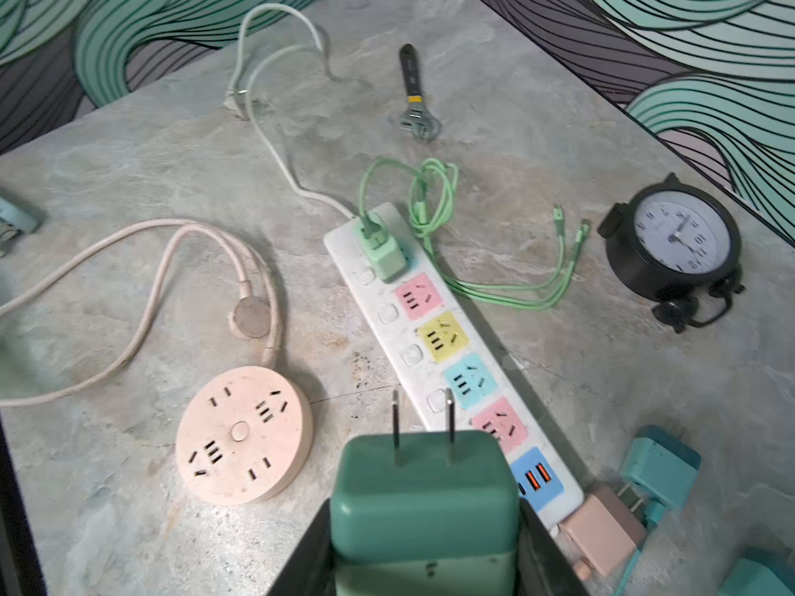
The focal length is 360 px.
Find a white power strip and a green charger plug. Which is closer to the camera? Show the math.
White power strip: at (436, 352), depth ≈ 30.4 cm
Green charger plug: at (426, 500), depth ≈ 7.3 cm
Compare the depths: 7.3 < 30.4
Answer: green charger plug
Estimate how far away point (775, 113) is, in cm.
35.4
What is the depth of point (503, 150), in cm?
42.2
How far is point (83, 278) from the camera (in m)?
0.37
